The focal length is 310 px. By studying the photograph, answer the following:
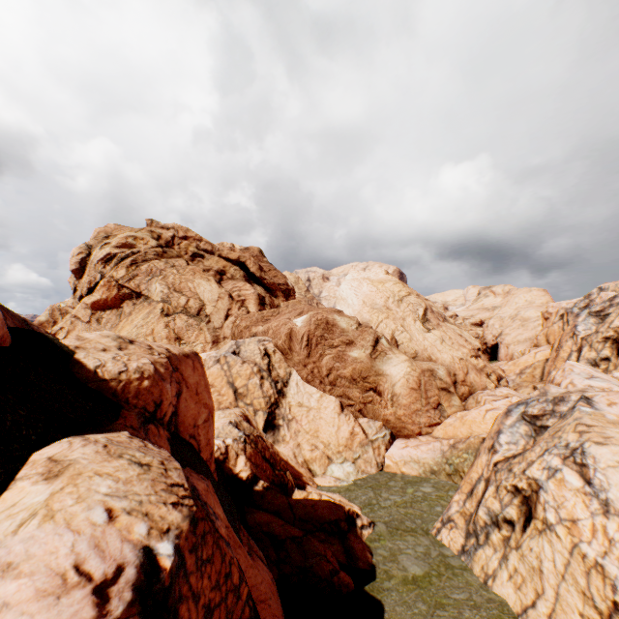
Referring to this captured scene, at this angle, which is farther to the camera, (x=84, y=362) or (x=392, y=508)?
(x=392, y=508)

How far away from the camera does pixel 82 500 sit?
10.3 ft

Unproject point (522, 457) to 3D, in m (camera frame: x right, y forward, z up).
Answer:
(8.61, 12.50, -6.00)

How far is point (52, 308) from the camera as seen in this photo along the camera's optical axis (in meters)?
47.7

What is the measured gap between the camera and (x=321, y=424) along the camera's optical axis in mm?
26938

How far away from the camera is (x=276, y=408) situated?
89.7ft

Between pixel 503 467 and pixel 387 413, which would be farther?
pixel 387 413

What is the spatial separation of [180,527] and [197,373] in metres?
8.26

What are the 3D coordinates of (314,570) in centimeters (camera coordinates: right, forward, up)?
(20, 1188, -1001)

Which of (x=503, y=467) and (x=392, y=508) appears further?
(x=392, y=508)

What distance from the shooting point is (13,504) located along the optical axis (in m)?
3.05

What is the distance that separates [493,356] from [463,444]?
56647mm

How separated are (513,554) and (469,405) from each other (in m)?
20.0

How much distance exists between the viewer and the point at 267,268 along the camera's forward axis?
56.2 metres

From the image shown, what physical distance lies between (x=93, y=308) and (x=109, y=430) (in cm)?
3753

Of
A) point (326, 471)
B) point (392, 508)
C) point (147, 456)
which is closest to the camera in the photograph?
point (147, 456)

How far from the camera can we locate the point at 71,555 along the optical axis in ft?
8.65

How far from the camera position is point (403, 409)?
92.1 ft

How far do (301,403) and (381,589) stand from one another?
56.5ft

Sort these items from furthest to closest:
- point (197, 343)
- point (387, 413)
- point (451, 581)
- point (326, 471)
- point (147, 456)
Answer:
point (197, 343), point (387, 413), point (326, 471), point (451, 581), point (147, 456)

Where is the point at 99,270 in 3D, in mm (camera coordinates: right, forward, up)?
(-25531, 37562, 4754)

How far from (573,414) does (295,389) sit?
68.7ft

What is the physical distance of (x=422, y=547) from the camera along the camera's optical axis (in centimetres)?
1435
